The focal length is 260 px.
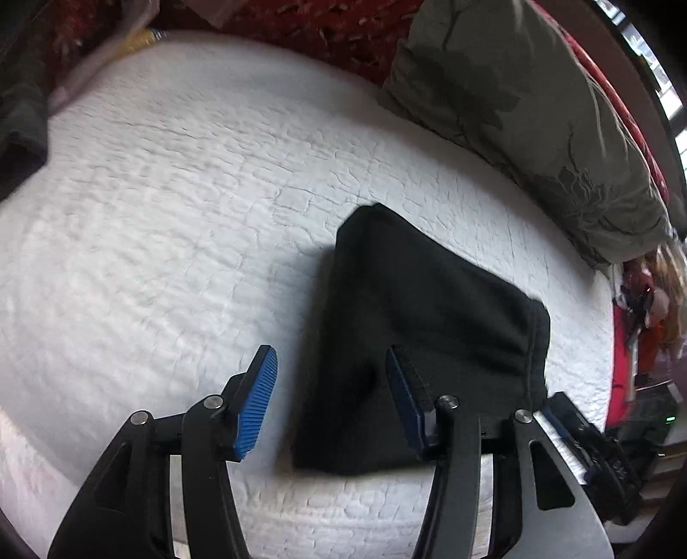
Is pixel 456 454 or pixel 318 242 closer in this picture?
pixel 456 454

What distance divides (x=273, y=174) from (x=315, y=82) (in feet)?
0.662

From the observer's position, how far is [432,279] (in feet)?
0.477

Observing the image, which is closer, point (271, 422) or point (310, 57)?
point (271, 422)

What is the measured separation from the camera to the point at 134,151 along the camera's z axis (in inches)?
7.42

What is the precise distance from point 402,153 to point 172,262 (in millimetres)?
276

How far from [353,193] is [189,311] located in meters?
0.175

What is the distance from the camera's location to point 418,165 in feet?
0.946

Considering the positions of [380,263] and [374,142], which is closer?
[380,263]

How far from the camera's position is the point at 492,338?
0.146 m

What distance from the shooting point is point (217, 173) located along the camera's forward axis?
208 millimetres

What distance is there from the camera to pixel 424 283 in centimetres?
14.4

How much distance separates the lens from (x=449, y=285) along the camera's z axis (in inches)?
5.77

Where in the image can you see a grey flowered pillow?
[537,112]

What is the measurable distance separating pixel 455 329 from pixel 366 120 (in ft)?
0.928

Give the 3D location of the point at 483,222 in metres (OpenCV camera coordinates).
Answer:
(0.184, -0.078, 0.289)

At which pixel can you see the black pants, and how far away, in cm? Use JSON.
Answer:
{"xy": [421, 336], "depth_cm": 14.0}

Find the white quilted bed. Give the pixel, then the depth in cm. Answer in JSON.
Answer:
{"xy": [172, 207], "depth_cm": 18.4}

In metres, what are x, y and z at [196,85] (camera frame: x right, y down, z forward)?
(-0.182, -0.259, 0.235)

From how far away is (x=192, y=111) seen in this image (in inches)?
8.76
